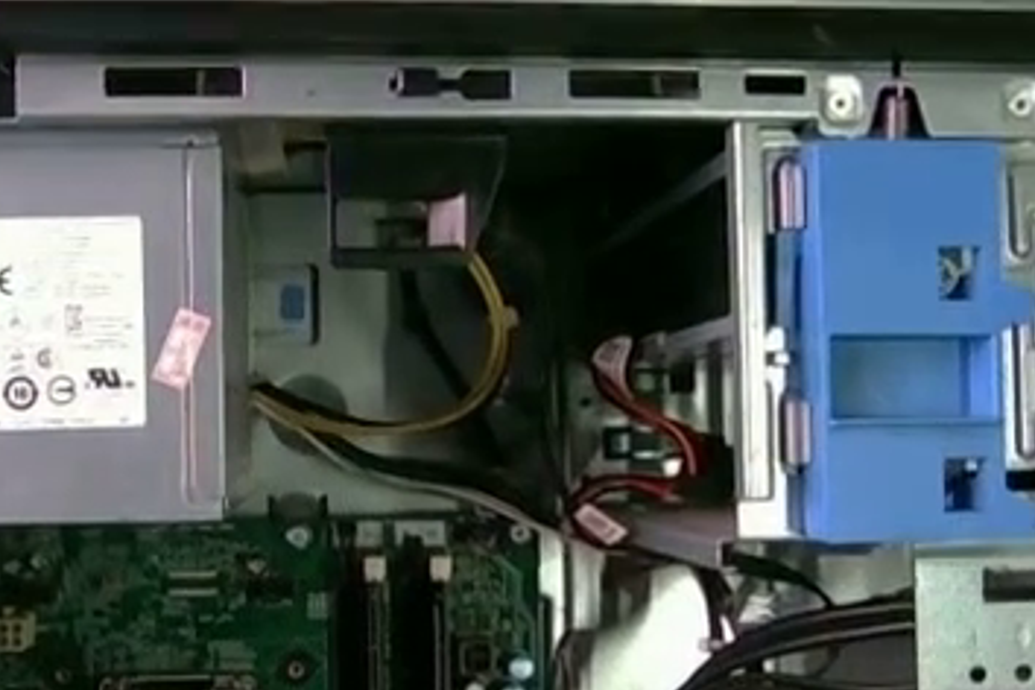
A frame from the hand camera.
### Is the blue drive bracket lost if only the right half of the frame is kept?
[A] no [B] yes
A

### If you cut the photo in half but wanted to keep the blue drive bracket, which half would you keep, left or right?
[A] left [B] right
B

